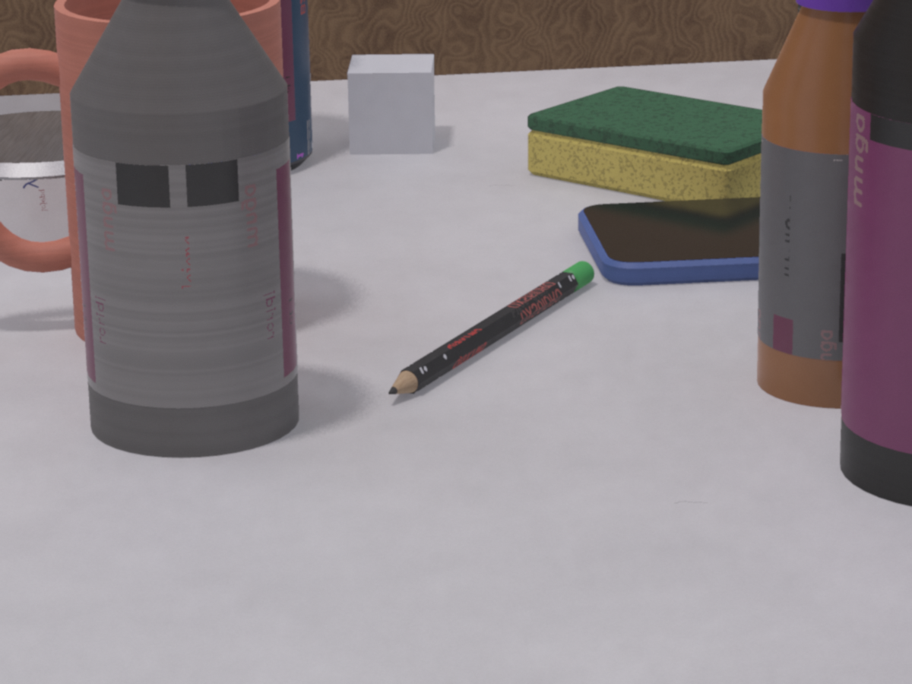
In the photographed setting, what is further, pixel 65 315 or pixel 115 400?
pixel 65 315

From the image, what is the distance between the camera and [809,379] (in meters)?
0.80

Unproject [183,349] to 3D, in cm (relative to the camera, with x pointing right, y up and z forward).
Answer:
(-7.6, -0.2, 75.6)

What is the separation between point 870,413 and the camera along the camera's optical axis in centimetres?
72.5

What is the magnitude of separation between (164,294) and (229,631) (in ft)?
0.42

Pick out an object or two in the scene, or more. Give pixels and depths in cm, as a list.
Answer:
- block [391,104]: 107.8 cm
- sponge [649,145]: 100.8 cm

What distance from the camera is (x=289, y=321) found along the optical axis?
77.7cm

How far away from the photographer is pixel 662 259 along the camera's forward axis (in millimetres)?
913

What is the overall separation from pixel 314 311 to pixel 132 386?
139 mm

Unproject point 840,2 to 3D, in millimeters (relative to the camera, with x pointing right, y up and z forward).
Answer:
(109, 96, 767)

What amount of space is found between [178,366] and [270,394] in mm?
30

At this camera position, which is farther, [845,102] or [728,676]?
[845,102]

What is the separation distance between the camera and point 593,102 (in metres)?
1.06

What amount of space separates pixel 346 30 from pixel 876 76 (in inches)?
31.86

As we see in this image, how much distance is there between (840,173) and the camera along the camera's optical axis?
0.77 m

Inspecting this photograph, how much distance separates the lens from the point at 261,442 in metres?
0.77

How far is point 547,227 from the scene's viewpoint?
38.64 inches

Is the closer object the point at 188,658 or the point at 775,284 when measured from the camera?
the point at 188,658
